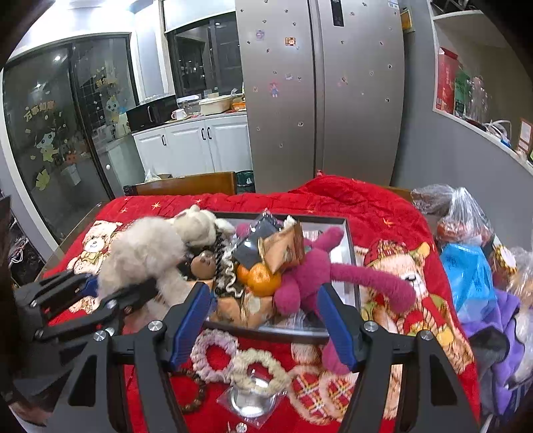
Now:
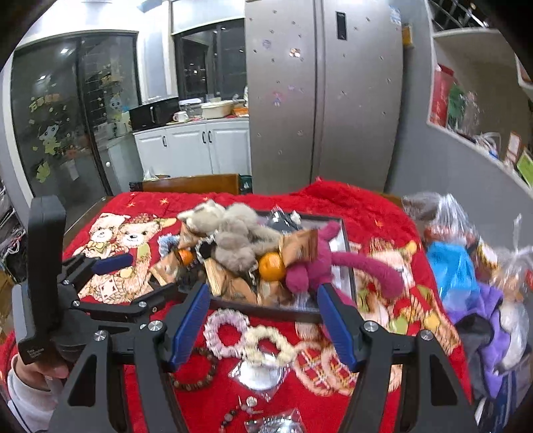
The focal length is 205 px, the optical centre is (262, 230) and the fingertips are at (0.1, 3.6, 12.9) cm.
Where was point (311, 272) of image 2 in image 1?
[305, 287]
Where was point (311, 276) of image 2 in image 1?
[304, 293]
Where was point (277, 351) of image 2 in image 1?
[269, 377]
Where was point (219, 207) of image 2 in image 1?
[204, 211]
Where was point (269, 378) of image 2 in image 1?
[260, 405]
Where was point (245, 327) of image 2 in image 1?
[234, 350]
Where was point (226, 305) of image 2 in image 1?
[213, 326]
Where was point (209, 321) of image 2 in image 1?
[197, 342]
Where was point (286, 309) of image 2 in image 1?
[280, 331]
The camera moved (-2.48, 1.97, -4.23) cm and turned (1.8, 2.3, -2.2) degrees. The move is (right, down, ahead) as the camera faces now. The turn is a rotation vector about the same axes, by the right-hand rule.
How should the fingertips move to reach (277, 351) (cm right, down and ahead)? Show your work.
Match in image 1: (269, 377)
Lens distortion: too large to triangulate
Depth by eye ≈ 23.1 cm
Right of the camera ≈ 1.9 cm
Down from the camera ≈ 15.7 cm
Offset = (right, down, depth) - fingertips = (1.9, 15.7, 23.1) - (0.1, 3.6, 12.9) = (1.8, 12.1, 10.2) cm
If I closed now, would that point be between the fingertips? no
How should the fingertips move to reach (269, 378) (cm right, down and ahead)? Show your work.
Match in image 1: (260, 405)
Lens distortion: too large to triangulate
Depth by eye ≈ 20.2 cm
Right of the camera ≈ 0.8 cm
Down from the camera ≈ 18.1 cm
Offset = (right, down, depth) - fingertips = (0.8, 18.1, 20.2) - (0.1, 3.6, 12.9) = (0.7, 14.5, 7.3) cm
If I closed now, would that point be between the fingertips? no
